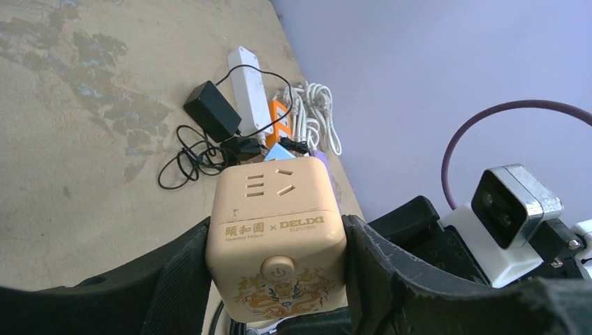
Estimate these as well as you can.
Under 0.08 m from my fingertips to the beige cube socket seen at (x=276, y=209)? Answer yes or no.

Yes

